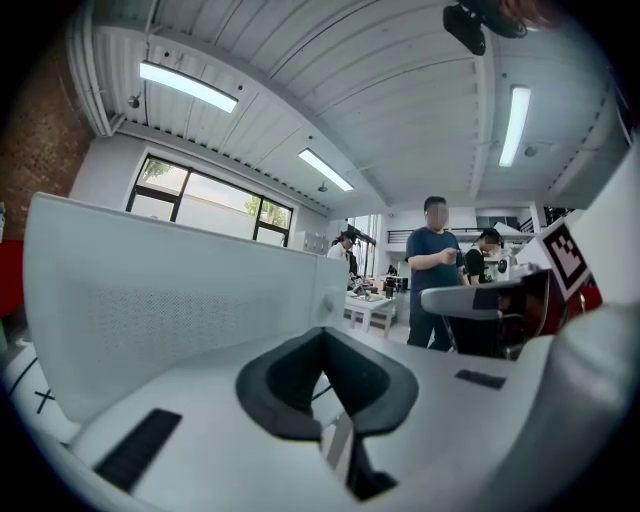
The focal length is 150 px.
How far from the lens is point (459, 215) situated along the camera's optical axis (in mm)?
3845

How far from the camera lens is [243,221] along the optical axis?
3.11 metres

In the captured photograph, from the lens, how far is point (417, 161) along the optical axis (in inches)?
80.10

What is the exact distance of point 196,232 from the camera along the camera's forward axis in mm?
128

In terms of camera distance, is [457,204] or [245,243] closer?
[245,243]

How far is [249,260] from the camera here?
6.83 inches

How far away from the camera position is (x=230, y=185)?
9.236ft

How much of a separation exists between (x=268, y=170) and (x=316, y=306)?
3.43 m

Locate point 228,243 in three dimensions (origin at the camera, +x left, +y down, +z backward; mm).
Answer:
(104, -12, -155)

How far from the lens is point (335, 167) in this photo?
104.29 inches

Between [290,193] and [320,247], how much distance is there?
158.8 cm

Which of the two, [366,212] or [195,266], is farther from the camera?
[366,212]

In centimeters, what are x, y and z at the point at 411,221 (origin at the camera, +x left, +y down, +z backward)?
(-301.8, -107.9, -450.4)

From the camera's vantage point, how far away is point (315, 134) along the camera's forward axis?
166.7 centimetres

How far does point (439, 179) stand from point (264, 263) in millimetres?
3529

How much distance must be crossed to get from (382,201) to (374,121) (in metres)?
1.96

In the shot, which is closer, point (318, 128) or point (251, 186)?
point (318, 128)

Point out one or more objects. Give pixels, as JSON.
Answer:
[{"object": "microwave", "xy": [171, 301]}]
